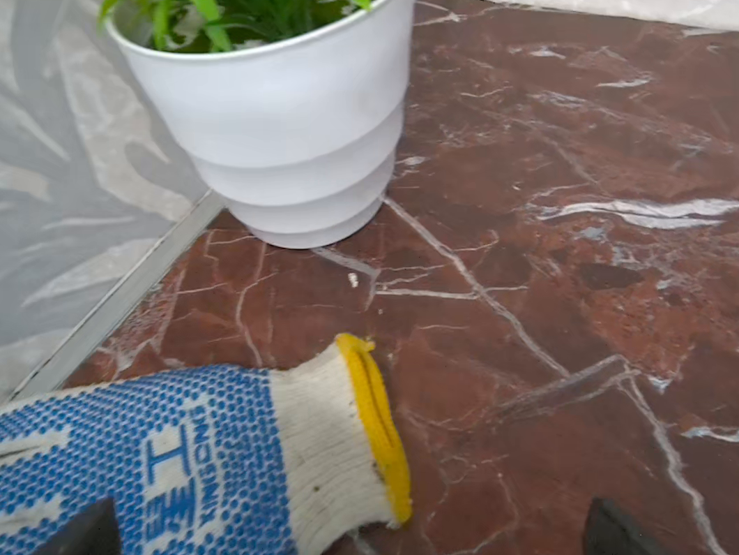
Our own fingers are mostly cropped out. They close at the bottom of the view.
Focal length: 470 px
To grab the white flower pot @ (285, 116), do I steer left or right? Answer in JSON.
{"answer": "left"}
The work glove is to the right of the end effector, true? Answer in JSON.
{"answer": false}
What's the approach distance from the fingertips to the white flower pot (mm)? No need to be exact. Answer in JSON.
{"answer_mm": 118}
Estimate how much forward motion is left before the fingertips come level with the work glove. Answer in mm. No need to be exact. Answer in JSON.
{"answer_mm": 70}
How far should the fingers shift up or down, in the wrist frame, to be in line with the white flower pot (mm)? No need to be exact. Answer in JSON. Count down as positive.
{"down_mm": -54}
